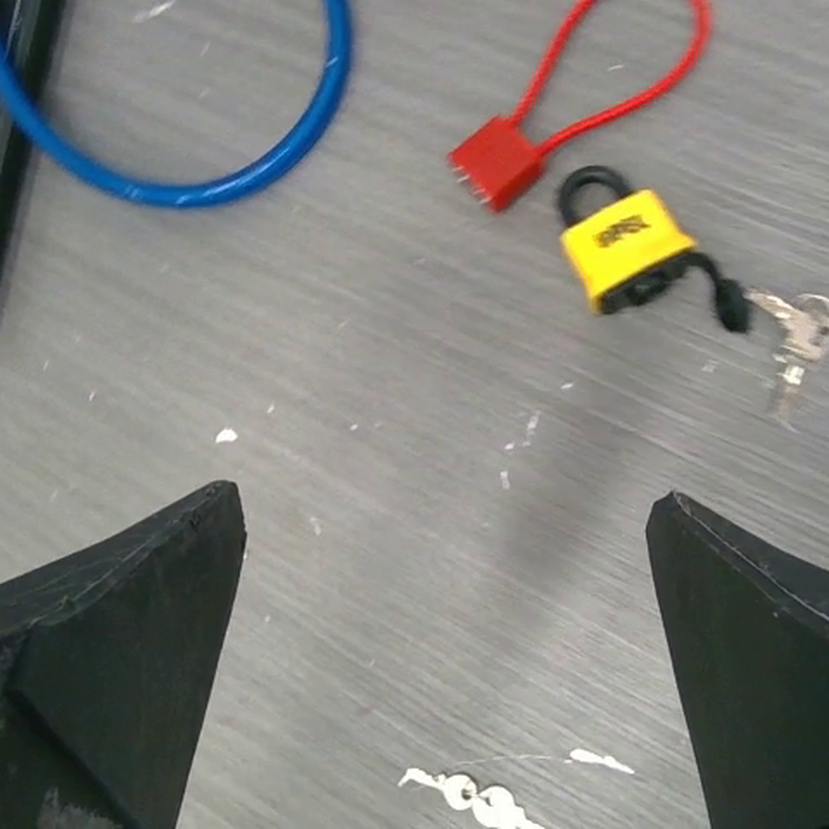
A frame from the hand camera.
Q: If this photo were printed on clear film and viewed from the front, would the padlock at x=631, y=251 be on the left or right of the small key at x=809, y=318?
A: left
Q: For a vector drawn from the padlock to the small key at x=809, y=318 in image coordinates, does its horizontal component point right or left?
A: right
